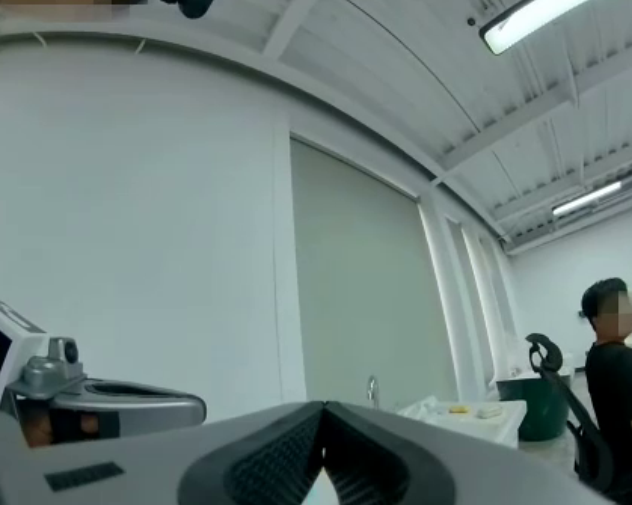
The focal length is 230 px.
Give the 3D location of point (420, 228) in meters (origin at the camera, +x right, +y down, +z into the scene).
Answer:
(0.990, -0.252, 2.071)

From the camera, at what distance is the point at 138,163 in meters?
0.725

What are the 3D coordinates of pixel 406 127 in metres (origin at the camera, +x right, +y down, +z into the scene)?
(0.782, -1.141, 1.869)

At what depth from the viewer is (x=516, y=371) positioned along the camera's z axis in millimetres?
2010

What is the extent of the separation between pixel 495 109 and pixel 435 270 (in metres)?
1.606

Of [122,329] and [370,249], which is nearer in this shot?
[122,329]

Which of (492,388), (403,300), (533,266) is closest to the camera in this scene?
(403,300)

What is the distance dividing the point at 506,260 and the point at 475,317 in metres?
2.436

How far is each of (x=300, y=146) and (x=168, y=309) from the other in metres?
1.334

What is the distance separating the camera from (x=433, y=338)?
59.76 inches

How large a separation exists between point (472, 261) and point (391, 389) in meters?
2.165

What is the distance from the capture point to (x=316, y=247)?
1232mm

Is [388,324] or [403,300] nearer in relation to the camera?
[388,324]

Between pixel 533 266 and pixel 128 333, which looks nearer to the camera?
pixel 128 333

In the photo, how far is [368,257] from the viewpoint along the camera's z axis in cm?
144.8

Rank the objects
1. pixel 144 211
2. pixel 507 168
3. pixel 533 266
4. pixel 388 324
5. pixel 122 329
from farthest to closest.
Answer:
pixel 533 266
pixel 507 168
pixel 388 324
pixel 144 211
pixel 122 329

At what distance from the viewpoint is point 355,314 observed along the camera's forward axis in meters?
1.184

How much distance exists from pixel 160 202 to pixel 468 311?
2182mm

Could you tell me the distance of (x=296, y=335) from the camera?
2.525 feet

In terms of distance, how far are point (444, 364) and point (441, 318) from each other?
14.95 inches

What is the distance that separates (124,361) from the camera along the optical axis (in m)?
0.471

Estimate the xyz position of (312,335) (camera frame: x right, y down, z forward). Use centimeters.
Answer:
(-1.7, 37.8, 99.4)

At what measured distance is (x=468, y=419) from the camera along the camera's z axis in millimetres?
672
